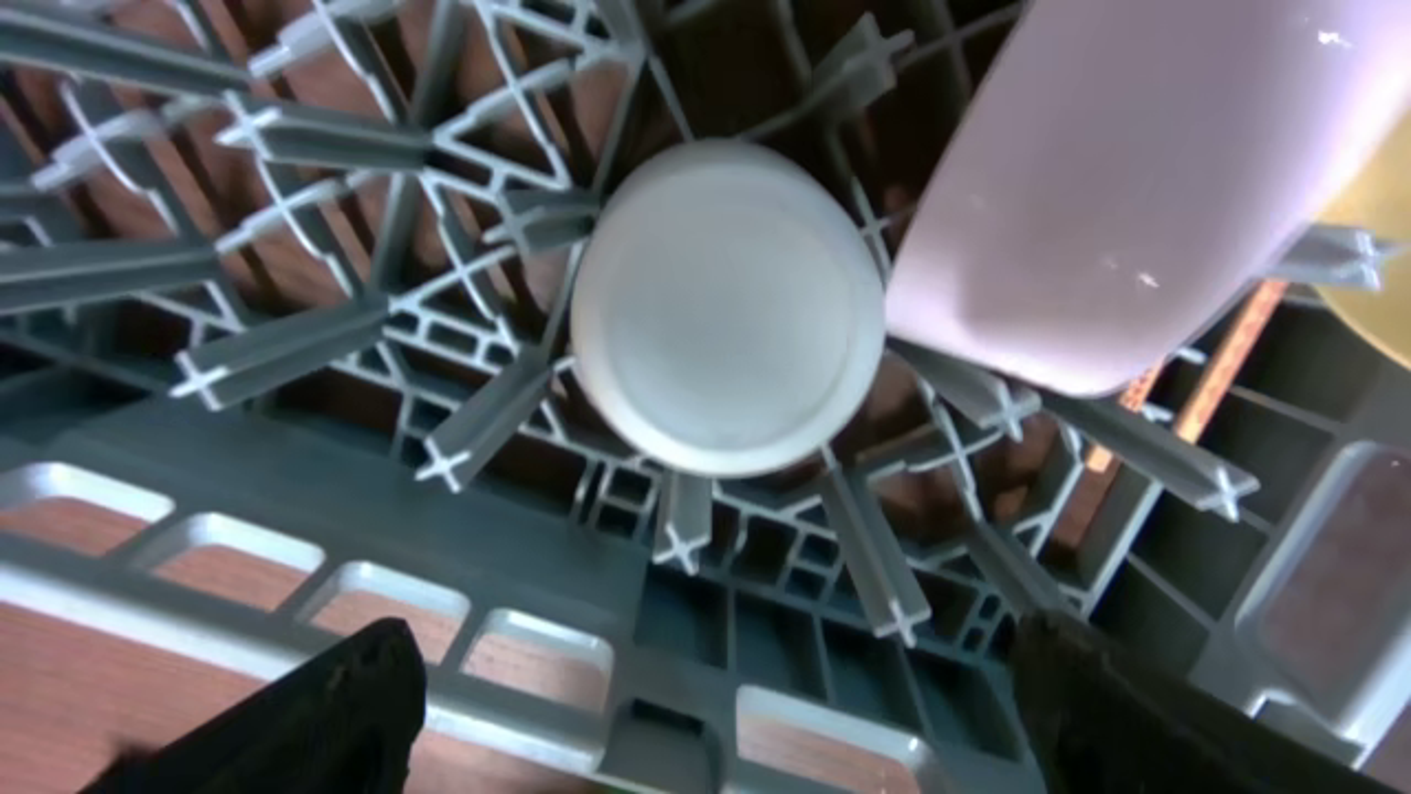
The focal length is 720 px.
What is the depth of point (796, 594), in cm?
24.9
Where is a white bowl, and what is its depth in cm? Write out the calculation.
Position in the image: (728, 287)
Edges: (612, 203), (838, 429)
Size in pixels = √((838 − 612)² + (429 − 203)²) = 320 px
True size ≈ 5.8 cm
Distance = focal length × true size ÷ size in pixels = 720 × 5.8 ÷ 320 = 13.1 cm
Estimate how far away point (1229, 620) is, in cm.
19.8
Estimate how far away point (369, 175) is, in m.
0.216
